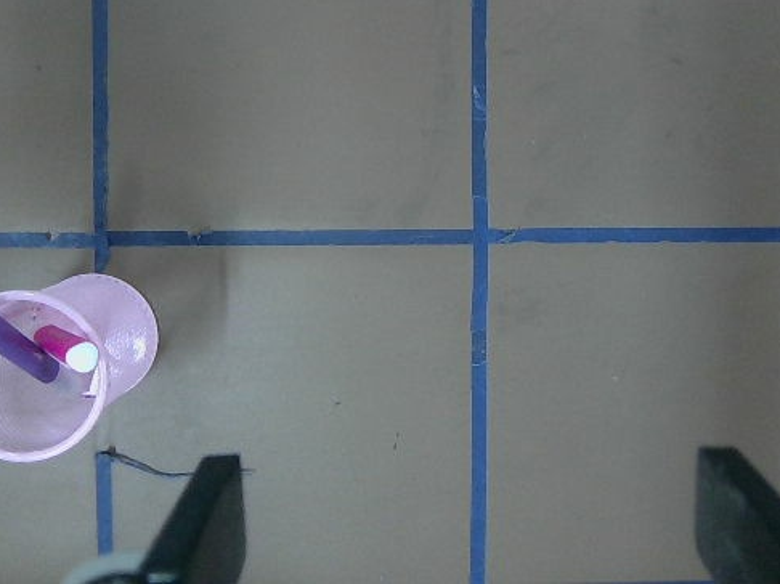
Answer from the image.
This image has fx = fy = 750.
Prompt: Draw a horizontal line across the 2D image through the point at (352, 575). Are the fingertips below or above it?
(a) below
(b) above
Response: b

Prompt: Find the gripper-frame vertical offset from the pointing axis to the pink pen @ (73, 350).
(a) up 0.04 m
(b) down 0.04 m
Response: b

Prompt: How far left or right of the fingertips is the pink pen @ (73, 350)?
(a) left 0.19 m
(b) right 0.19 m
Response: a

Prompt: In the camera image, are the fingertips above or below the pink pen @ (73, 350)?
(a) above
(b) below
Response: b

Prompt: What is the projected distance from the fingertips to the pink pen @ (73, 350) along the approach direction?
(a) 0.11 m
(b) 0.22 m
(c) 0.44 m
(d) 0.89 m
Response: b

